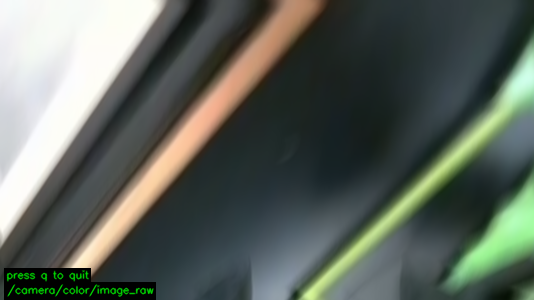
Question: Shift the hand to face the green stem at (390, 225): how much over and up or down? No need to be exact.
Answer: Right by 0.02 m, up by 0.01 m

